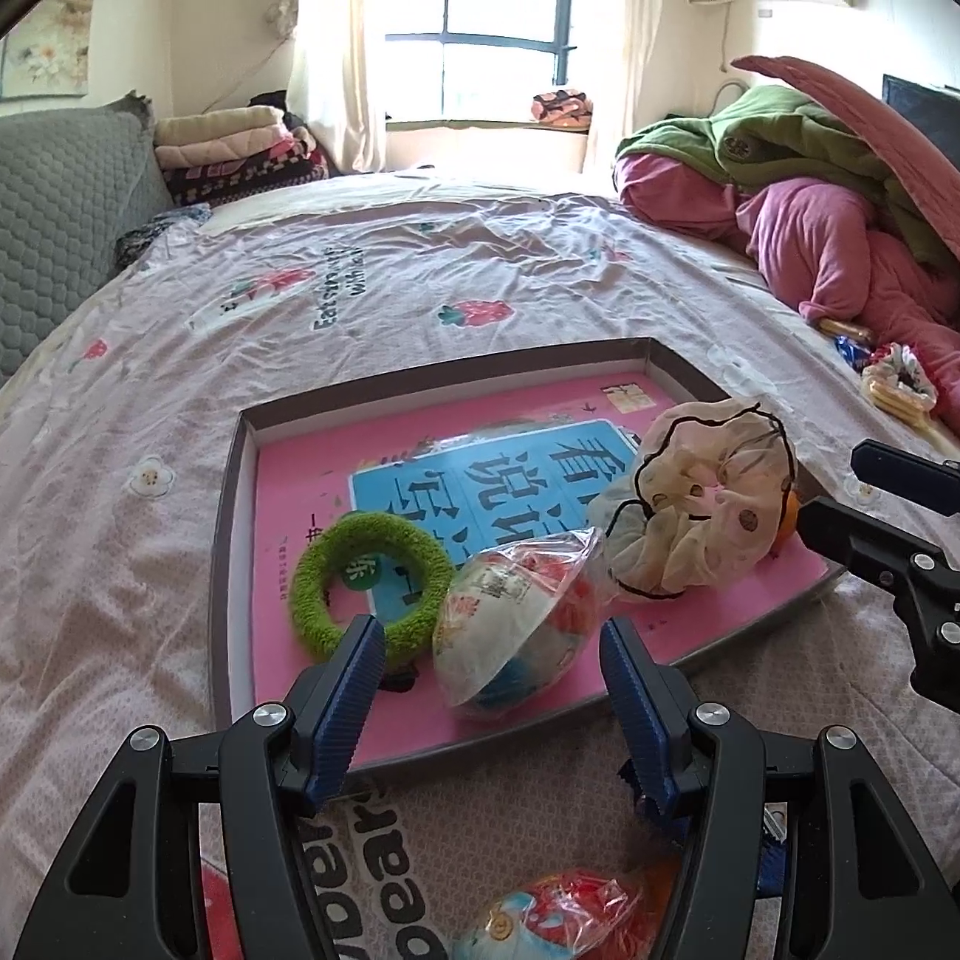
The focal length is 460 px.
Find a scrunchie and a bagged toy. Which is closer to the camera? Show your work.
Scrunchie: at (696, 503), depth ≈ 19.0 cm
Bagged toy: at (512, 628), depth ≈ 13.6 cm
Compare the depths: 13.6 < 19.0
Answer: bagged toy
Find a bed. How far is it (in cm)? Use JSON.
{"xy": [135, 385], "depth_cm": 30.9}
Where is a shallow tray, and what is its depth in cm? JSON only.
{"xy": [238, 473], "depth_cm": 22.7}
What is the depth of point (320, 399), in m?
0.270
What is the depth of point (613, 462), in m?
0.262
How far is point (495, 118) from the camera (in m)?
2.032
